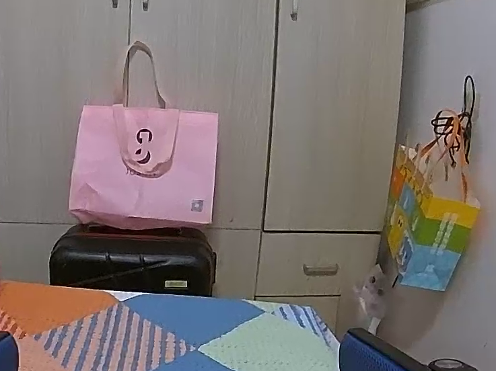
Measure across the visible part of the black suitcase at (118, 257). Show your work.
True size ~ 35.8 cm
Edge pixels: (51, 253), (216, 263)
Apparent size = sqrt((216 - 51)**2 + (263 - 253)**2) = 165 px
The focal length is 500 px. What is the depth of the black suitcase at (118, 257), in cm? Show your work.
Distance from the camera = focal length * true size / apparent size = 500 * 35.8 / 165 = 108.5 cm
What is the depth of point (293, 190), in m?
1.257
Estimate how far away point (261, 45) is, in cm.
114.2
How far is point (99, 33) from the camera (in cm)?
111.7
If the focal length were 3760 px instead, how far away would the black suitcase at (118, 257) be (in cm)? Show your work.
Distance from the camera = focal length * true size / apparent size = 3760 * 35.8 / 165 = 815.8 cm
